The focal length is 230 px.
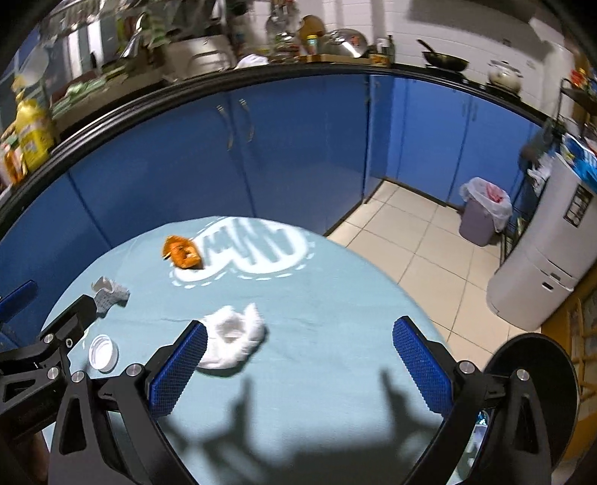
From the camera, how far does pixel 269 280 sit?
0.23m

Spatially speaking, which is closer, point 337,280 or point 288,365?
point 288,365

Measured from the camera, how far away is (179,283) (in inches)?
9.06

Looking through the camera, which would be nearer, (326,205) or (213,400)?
(213,400)

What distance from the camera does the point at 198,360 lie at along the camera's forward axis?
3.62 inches

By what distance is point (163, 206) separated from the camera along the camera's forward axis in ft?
1.43

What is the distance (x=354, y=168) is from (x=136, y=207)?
3.138 ft

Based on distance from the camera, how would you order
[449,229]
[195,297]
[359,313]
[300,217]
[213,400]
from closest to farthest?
[213,400] → [359,313] → [195,297] → [300,217] → [449,229]

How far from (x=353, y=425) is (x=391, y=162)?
60.42 inches

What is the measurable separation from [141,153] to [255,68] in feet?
1.15

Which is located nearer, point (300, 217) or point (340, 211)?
point (300, 217)

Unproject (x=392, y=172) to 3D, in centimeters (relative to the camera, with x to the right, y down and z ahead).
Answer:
(62.7, -47.5, 142.7)

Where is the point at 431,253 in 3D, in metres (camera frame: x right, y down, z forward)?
(0.655, 0.048, 1.012)

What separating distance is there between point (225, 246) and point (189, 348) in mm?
191

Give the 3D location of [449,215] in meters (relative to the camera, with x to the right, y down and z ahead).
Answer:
(0.938, -0.182, 1.220)

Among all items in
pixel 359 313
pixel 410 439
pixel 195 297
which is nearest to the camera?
pixel 410 439

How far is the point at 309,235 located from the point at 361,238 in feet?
2.96

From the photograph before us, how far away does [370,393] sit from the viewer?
14.2 centimetres

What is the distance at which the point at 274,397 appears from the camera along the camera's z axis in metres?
0.14

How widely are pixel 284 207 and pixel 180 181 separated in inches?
15.56

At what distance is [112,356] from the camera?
159mm

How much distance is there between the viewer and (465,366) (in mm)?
59

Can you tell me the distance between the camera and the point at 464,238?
3.505 feet
